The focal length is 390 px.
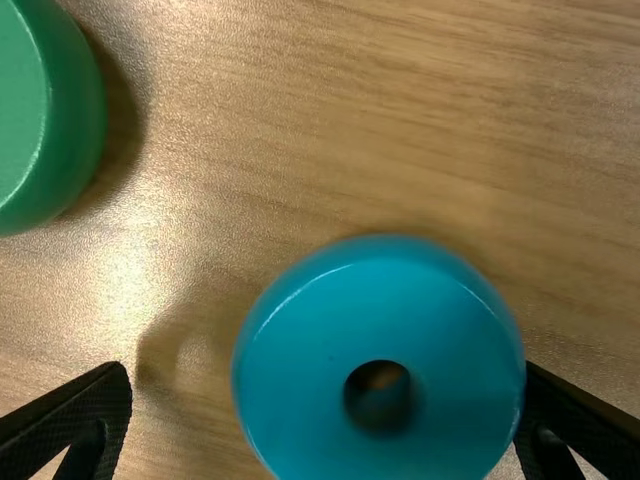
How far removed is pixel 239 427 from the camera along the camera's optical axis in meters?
0.102

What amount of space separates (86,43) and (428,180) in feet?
0.264

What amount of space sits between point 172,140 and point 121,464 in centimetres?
8.8

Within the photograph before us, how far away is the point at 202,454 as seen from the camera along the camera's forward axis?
0.104 metres

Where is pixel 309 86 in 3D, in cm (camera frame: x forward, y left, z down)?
(8.8, 0.1, -3.5)

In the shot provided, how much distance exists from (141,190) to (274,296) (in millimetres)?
44

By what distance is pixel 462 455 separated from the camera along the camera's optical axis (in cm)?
7.8

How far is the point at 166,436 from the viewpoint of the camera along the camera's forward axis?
4.06 inches

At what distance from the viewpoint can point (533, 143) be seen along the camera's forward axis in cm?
8.8

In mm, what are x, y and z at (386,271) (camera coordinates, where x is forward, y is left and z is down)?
(73, -14, 6)

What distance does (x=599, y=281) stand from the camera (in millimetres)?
92

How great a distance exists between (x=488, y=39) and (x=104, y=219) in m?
0.099

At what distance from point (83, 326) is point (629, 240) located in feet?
0.446

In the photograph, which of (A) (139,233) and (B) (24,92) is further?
(A) (139,233)

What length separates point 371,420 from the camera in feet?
0.265

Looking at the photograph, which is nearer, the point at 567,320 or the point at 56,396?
the point at 56,396

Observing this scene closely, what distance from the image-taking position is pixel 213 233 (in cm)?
9.4

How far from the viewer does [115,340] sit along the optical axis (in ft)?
0.327

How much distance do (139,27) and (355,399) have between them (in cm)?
9.6

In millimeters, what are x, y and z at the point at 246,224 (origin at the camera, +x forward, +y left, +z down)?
(93, 16, -4)
